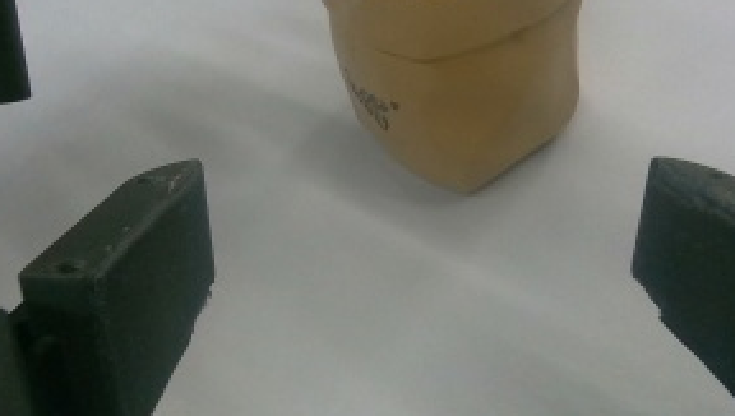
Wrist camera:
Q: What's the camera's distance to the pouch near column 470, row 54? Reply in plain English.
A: Depth: 137 mm.
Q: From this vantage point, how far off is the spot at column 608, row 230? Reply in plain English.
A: Its depth is about 163 mm.
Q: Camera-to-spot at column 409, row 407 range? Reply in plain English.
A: 148 mm or so.
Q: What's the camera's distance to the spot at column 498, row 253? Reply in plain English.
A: I'd say 167 mm.
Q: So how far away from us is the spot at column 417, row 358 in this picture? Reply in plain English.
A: 155 mm or so.
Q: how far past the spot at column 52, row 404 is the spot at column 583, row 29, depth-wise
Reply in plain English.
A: My estimate is 145 mm.
